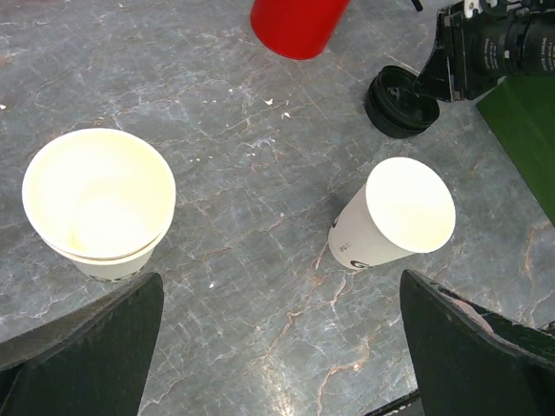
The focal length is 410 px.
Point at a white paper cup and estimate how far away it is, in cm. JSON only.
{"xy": [395, 223], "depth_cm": 34.7}
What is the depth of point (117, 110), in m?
0.415
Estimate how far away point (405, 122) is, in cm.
49.7
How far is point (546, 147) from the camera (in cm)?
53.6
